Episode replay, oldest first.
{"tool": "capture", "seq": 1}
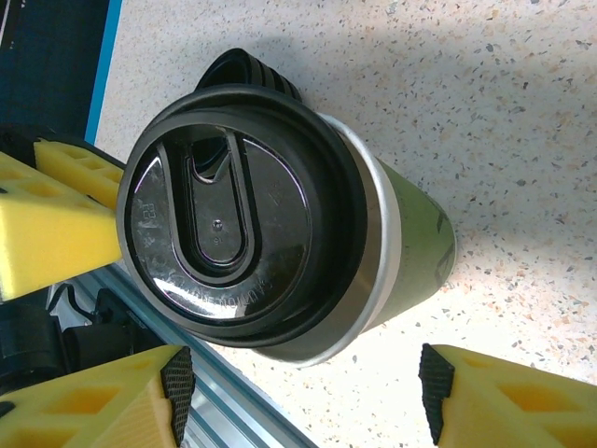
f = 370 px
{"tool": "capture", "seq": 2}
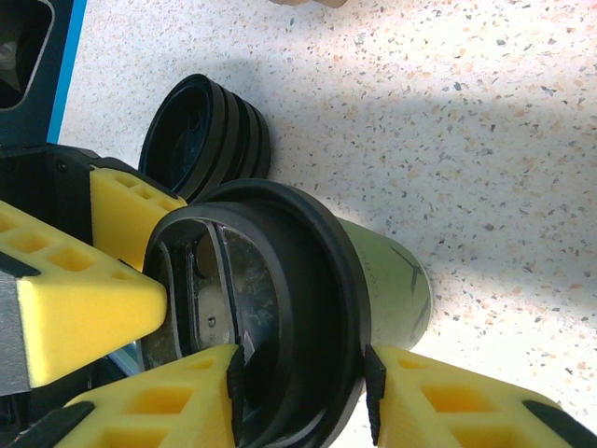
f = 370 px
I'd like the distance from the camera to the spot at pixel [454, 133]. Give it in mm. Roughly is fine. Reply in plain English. It's roughly 186 millimetres from the lens.
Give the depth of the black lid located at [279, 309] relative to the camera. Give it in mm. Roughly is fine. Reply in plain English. That's 88 millimetres.
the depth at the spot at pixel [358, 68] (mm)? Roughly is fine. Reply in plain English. Roughly 224 millimetres.
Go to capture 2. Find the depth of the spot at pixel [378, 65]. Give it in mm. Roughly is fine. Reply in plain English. 216 millimetres or so.
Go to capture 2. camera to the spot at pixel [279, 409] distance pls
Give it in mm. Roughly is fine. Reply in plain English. The depth is 87 millimetres.
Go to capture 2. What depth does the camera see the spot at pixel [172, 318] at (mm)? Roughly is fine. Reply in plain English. 117 millimetres, roughly.
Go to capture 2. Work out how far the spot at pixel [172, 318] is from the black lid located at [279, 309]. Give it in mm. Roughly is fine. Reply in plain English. About 47 millimetres.
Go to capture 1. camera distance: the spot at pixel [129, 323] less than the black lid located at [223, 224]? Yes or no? no
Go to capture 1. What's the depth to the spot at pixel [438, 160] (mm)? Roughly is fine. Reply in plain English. It's roughly 204 millimetres from the lens.
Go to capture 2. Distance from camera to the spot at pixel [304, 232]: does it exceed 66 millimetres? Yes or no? yes
